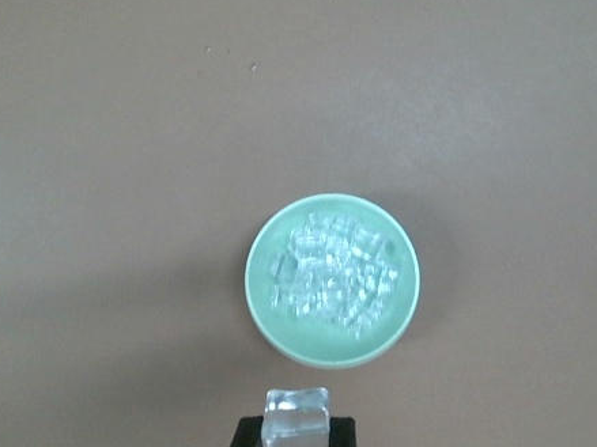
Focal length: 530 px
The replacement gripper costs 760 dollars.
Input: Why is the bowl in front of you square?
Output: The bowl isn't square; it's round.
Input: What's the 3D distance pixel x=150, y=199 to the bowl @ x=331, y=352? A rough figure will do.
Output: The 3D distance between pixel x=150, y=199 and the bowl @ x=331, y=352 comes to 20 centimeters.
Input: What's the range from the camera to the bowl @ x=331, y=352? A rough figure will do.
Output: Measured from the camera, the bowl @ x=331, y=352 is 43 centimeters away.
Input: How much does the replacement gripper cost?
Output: 760 dollars
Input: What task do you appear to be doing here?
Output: I seem to be picking up or placing small clear pieces at a bowl.
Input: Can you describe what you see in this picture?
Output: A round, pale green bowl holding small clear pieces sits on a plain brownish-grey surface, with a black gripper with a clear, blocky tip at the bottom edge.
